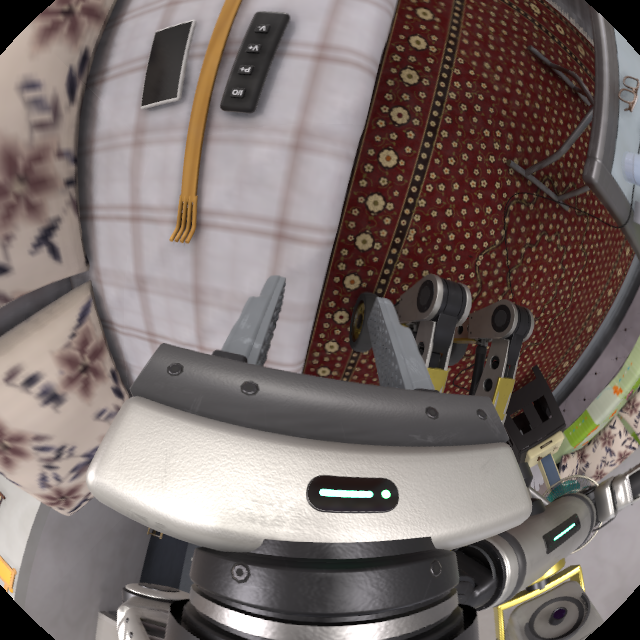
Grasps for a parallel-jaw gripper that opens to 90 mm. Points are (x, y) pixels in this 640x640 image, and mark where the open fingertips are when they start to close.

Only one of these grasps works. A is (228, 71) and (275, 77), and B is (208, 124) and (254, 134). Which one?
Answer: A

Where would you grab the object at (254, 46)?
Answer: [[230, 59], [281, 63]]

